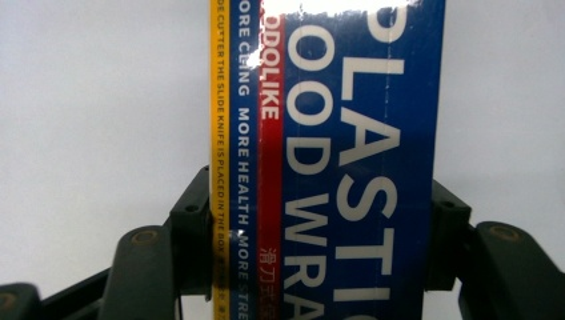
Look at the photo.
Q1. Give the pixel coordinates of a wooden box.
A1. I can't see the wooden box here.

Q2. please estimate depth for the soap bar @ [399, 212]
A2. I'd need a view that shows the soap bar, and this one doesn't.

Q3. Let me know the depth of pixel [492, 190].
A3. 0.126 meters.

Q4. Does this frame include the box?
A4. Yep.

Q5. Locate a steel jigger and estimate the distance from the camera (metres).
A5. There isn't a steel jigger in this view.

